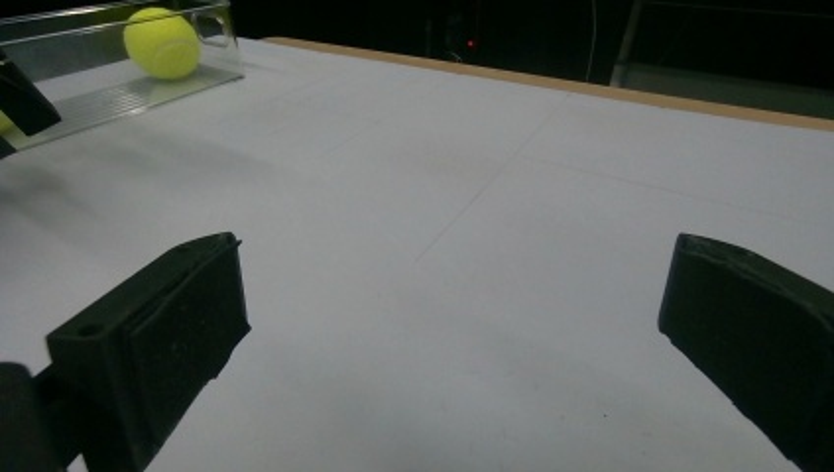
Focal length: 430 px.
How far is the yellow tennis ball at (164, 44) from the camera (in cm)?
36.5
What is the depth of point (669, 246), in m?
0.22
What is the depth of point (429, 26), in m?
1.57
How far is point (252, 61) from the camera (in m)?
0.51
